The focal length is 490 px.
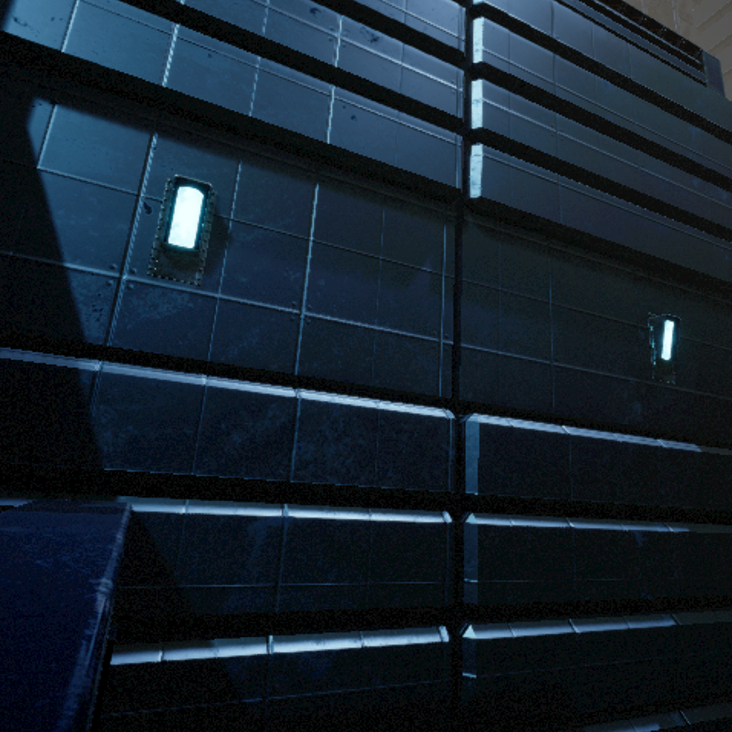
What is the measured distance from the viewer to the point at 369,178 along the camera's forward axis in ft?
16.6

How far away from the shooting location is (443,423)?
467 cm

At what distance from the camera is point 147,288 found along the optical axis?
157 inches

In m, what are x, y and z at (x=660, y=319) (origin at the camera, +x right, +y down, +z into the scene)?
(3.86, -0.62, 6.37)

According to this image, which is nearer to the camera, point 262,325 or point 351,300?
point 262,325

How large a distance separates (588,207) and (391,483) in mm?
4356

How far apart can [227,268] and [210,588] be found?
8.37 feet

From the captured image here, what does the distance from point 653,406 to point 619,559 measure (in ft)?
6.72

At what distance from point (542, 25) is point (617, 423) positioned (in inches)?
211

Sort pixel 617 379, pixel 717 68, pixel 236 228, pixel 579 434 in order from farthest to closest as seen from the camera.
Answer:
pixel 717 68 > pixel 617 379 > pixel 579 434 > pixel 236 228

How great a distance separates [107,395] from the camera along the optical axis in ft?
11.7

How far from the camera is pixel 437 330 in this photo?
5084 mm

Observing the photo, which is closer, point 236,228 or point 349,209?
point 236,228

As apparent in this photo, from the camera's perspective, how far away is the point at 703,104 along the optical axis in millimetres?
7712

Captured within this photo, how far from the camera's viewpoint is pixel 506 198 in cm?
553

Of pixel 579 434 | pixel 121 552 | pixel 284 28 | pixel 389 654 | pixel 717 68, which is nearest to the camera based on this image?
pixel 121 552

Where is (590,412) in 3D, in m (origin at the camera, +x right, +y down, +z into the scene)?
(2.62, 0.53, 5.76)

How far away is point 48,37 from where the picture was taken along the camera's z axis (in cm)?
379

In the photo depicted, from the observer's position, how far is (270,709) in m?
3.66

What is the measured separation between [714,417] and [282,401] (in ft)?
19.8

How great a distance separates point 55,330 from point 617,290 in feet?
20.6

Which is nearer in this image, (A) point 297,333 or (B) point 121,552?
(B) point 121,552

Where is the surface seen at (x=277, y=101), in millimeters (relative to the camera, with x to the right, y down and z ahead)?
(-841, -2519, 4540)
